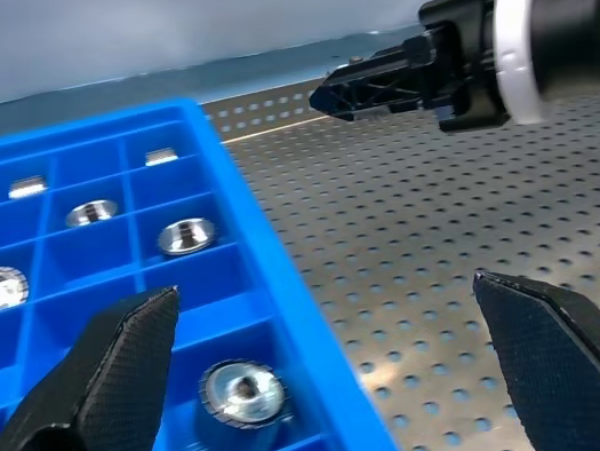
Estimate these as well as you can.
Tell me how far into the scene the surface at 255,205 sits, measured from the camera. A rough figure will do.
Approx. 220 mm.
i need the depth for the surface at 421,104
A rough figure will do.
Approx. 214 mm.
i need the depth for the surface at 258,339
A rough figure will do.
Approx. 191 mm.
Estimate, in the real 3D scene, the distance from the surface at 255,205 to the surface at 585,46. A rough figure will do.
Approx. 147 mm.
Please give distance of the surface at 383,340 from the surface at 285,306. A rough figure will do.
Approx. 92 mm.
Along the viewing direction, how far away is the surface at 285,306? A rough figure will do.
Approx. 166 mm.
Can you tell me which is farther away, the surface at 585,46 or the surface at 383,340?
The surface at 383,340.
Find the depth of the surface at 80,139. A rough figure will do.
Approx. 312 mm.
